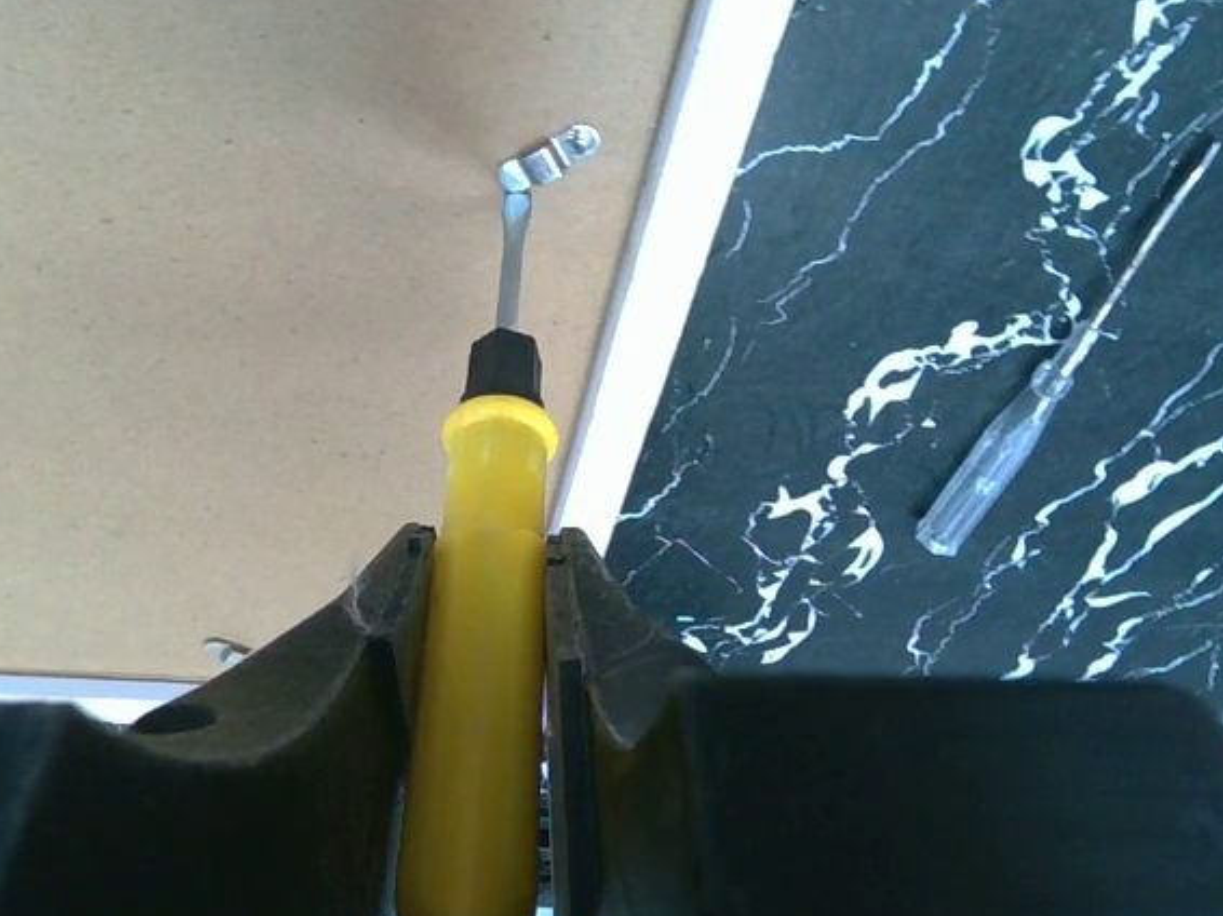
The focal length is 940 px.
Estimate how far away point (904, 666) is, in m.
0.363
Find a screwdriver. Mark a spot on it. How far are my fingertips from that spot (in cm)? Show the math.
Where the fingertips would meet: pixel (487, 544), depth ≈ 14.9 cm
Screwdriver: pixel (1003, 446), depth ≈ 27.2 cm
Ahead = object depth - fingertip depth = 27.2 - 14.9 = 12.3 cm
Right of the fingertips ≈ 14.4 cm
Down from the fingertips ≈ -1.4 cm
Total distance = √(ahead² + right² + down²) = √(12.3² + 14.4² + (-1.4)²) = 19.0 cm
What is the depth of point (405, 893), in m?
0.103
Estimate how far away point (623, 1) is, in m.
0.175
